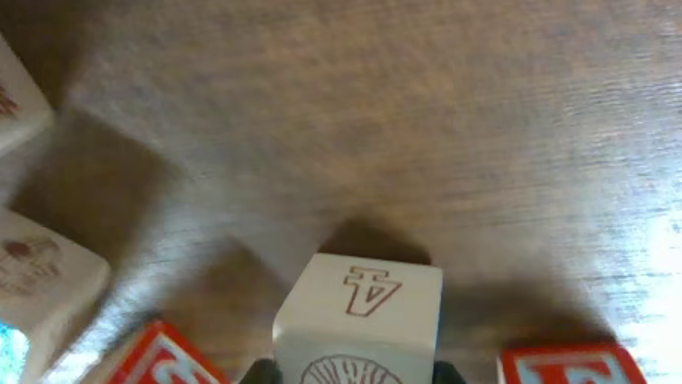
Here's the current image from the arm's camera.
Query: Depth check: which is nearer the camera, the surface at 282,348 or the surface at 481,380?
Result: surface at 282,348
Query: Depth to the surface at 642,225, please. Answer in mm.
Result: 104
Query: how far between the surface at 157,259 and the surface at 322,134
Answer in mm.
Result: 55
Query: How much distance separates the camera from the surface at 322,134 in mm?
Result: 107
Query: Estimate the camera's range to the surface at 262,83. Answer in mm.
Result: 105
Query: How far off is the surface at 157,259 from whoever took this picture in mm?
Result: 125
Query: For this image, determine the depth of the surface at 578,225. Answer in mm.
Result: 106
